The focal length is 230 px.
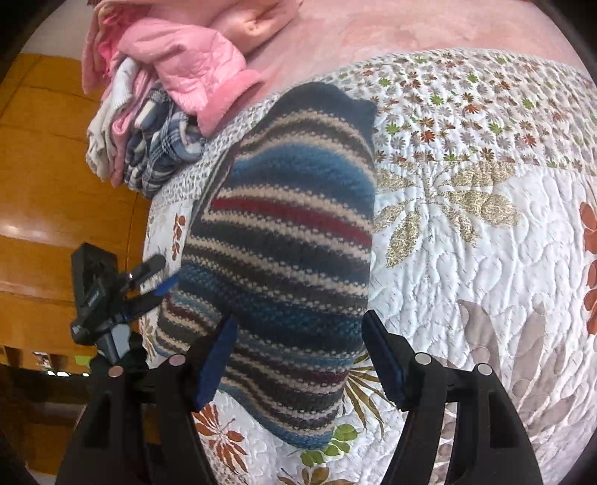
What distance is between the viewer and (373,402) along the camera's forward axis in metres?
0.15

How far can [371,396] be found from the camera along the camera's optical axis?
0.516 feet

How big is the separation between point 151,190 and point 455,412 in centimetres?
82.5

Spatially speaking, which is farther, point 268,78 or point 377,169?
point 268,78

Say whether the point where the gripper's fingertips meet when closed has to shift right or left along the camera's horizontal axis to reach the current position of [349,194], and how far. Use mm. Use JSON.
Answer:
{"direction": "right", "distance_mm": 29}

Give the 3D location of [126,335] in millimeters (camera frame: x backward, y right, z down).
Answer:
(-203, -204, 96)

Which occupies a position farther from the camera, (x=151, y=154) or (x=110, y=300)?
(x=151, y=154)

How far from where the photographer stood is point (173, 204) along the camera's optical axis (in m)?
0.46

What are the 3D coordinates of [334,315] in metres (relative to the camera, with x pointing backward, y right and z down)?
(-0.123, 0.020, 0.034)

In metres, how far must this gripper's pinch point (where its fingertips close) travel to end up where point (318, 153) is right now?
0.10

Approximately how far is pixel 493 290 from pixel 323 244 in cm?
12.6

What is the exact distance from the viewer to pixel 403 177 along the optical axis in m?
0.17

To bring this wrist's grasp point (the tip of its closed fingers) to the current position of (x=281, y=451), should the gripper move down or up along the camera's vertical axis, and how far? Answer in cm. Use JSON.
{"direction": "down", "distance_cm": 20.1}

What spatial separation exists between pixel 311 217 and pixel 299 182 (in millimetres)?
23

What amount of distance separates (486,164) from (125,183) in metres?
0.89

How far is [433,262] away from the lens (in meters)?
0.15

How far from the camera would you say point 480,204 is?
0.13 metres

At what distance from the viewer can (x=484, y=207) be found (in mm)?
124

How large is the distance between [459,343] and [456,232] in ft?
0.27

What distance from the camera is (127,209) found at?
1.33 meters

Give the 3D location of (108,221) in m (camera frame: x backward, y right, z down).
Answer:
(-1.206, -1.355, -0.233)

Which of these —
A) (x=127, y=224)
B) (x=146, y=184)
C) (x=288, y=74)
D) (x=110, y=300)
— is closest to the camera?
(x=110, y=300)

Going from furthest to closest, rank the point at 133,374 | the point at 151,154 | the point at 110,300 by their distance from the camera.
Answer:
the point at 151,154 → the point at 110,300 → the point at 133,374

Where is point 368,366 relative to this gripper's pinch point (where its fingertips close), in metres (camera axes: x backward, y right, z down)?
(-0.036, 0.056, 0.055)

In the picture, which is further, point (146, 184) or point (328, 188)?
point (146, 184)

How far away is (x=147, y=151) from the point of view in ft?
1.35

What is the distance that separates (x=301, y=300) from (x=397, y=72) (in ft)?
0.83
